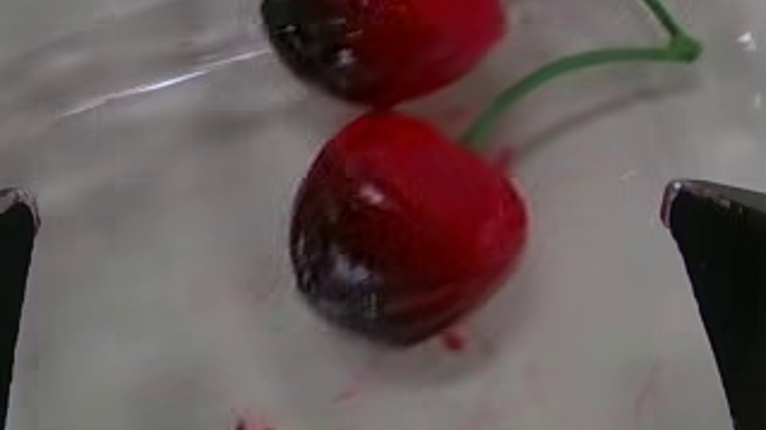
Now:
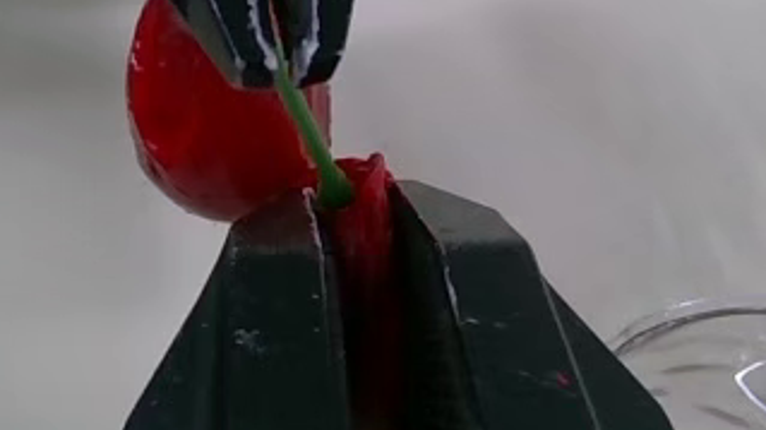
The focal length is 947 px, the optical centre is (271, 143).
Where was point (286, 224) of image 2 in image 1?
on the gripper
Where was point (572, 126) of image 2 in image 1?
out of view
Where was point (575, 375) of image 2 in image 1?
on the gripper
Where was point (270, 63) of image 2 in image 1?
moved
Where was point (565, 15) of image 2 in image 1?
out of view
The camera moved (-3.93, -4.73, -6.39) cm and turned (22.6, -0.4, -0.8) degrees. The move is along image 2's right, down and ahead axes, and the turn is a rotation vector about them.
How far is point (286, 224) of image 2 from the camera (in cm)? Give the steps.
Same point in image 1: it moves with the camera, so can't triangulate
Depth ~ 8.1 cm
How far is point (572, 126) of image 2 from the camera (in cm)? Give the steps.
Same point in image 1: out of view, so can't triangulate
Depth ~ 25.8 cm
